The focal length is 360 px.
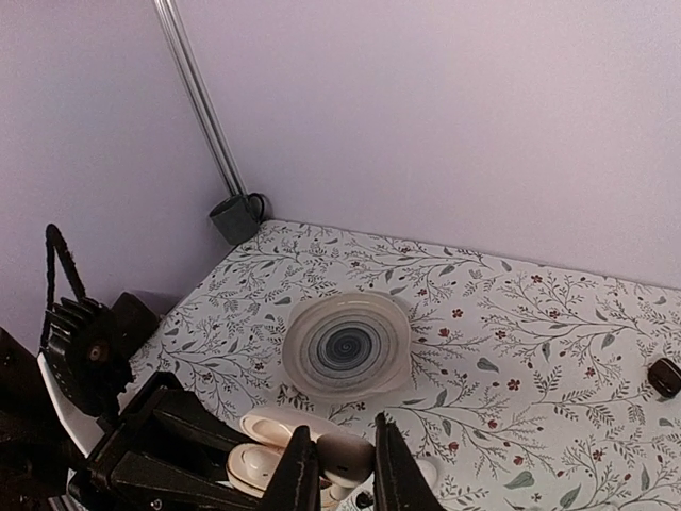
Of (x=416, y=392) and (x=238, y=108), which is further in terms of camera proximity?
(x=238, y=108)

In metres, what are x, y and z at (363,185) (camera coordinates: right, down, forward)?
(0.039, -0.121, 0.646)

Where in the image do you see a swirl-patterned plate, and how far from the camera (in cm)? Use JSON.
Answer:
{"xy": [347, 346], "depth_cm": 50.0}

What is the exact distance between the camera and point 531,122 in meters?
0.415

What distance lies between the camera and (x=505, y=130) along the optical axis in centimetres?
44.3

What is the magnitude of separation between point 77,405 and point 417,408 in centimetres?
37.5

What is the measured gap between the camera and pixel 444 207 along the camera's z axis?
0.582 metres

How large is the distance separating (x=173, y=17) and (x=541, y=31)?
26.22 inches

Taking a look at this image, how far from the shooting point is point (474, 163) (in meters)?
0.503

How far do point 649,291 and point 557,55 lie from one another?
1.246 feet

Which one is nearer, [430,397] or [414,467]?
[414,467]

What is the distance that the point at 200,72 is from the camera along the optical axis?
0.661m

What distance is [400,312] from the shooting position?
0.518 m

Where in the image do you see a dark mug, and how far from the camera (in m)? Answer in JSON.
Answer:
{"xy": [236, 218], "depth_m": 0.778}

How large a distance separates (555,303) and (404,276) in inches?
9.80

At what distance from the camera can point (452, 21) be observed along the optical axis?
1.258 ft

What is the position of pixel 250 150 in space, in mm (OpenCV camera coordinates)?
(-194, -218, 739)

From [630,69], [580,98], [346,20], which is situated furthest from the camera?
[346,20]

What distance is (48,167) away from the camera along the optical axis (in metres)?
0.469
